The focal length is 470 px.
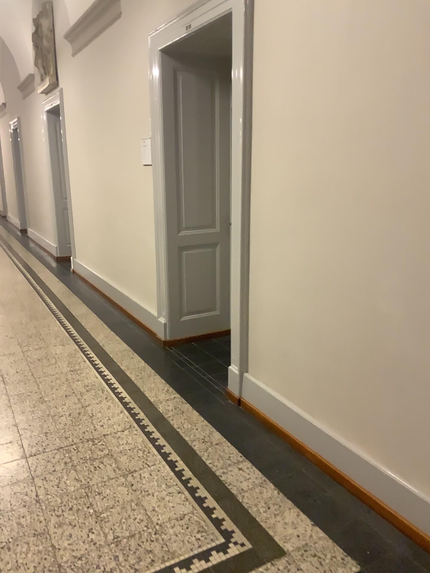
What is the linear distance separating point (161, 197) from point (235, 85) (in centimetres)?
132

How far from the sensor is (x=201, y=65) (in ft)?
12.2

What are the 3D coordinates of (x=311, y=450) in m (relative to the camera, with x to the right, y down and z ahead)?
(0.51, 0.89, 2.48)

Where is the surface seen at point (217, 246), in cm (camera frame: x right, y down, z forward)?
(3, -30, 418)

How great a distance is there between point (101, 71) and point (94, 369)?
3.20 meters

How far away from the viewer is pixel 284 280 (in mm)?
2578

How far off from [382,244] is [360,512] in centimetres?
117

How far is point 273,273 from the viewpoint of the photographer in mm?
2666

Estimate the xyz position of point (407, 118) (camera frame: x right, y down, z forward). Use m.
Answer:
(0.72, -0.60, 1.76)

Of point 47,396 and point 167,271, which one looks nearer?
point 47,396

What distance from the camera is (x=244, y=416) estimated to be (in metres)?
2.91

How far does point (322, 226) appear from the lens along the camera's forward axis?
2262mm

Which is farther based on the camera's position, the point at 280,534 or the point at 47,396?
the point at 47,396

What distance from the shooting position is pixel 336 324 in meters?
2.26

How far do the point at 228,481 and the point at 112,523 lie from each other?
0.58 metres

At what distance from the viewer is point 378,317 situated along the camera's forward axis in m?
2.02

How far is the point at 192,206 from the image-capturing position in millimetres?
3973

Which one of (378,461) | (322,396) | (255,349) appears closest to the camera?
(378,461)

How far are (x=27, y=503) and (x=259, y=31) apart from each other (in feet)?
8.52

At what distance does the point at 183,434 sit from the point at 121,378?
0.89 metres

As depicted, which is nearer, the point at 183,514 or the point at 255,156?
the point at 183,514

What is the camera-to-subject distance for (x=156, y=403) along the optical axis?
3.07m

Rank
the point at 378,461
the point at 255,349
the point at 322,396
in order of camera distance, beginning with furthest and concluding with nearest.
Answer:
the point at 255,349, the point at 322,396, the point at 378,461
